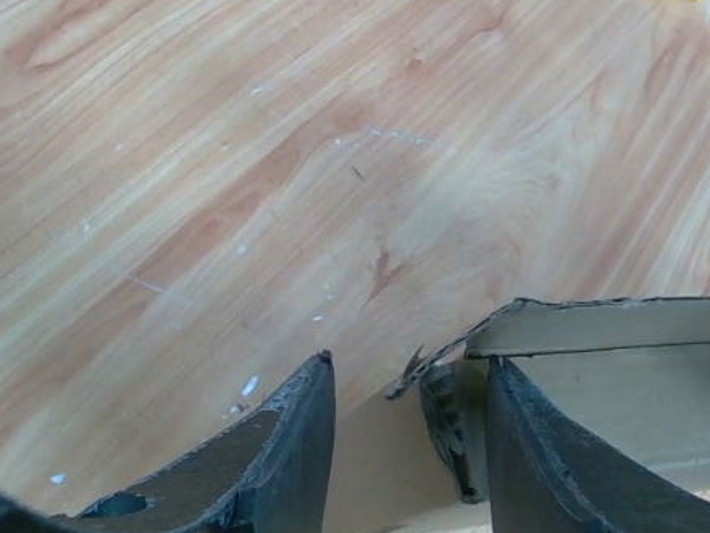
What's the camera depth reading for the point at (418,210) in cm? It's about 31.6cm away.
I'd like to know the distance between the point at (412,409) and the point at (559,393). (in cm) 3.3cm
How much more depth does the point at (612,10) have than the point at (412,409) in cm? The point at (612,10) sits 24.9cm further back.
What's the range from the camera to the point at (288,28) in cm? The point at (288,28) sits about 32.5cm away.
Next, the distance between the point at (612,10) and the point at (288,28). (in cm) Estimated: 20.6cm.
